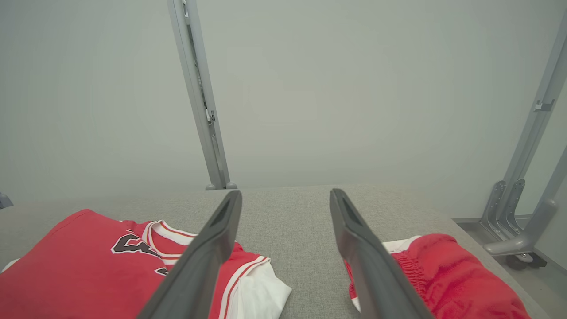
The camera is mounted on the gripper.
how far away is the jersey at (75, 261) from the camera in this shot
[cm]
27.3 cm
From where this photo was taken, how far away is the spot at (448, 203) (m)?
0.788 m
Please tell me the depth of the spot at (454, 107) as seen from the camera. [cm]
64.3 cm
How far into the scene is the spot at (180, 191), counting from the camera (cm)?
83.2 cm
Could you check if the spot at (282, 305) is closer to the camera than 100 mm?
No
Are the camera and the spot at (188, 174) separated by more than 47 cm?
Yes
